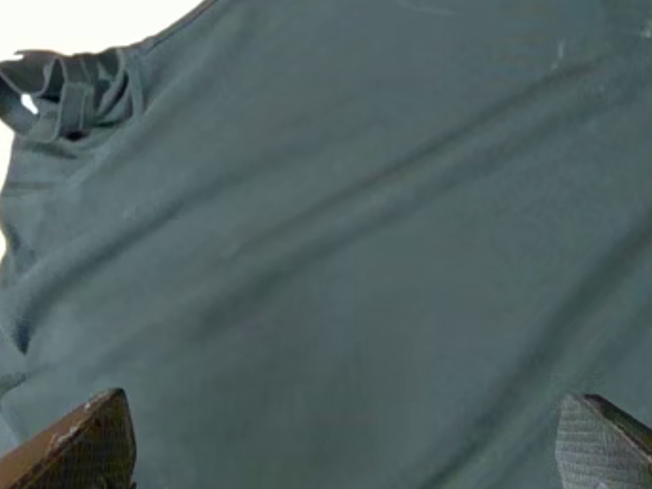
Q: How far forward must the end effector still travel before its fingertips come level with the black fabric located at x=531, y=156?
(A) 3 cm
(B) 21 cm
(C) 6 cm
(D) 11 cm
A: B
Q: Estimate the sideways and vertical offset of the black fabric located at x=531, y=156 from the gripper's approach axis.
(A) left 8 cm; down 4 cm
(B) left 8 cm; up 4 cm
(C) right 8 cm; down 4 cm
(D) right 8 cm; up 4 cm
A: C
